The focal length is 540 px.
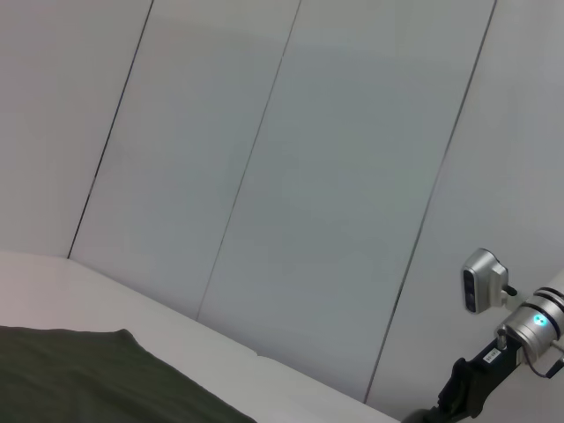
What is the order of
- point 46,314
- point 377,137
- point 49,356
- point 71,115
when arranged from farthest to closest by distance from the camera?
point 71,115, point 377,137, point 46,314, point 49,356

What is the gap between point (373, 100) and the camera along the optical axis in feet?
3.27

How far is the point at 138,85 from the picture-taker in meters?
1.26

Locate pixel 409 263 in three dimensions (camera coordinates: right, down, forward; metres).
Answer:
(0.229, 0.084, 0.925)

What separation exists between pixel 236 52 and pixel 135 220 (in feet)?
1.42

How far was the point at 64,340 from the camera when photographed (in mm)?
719

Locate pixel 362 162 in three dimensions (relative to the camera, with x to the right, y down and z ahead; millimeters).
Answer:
(160, -97, 989)

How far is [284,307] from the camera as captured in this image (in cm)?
102.1

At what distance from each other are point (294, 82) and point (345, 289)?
424 millimetres

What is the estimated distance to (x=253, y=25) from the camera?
113.7 cm

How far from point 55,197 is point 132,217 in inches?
6.84

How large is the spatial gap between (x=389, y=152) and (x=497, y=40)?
25.3 cm

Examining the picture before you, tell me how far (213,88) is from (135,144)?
231 millimetres

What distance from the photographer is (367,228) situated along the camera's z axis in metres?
0.97

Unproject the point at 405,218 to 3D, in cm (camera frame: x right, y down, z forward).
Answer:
(22.7, 0.6, 93.9)

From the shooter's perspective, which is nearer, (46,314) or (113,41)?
(46,314)

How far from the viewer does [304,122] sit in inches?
41.49

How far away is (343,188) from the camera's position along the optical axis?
1.00 m

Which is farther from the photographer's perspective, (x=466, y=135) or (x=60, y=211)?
(x=60, y=211)

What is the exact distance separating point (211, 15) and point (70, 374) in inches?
33.39

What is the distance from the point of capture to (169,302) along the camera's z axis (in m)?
1.14

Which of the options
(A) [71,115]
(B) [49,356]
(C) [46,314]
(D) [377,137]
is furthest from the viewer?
(A) [71,115]

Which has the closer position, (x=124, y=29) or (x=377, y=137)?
(x=377, y=137)
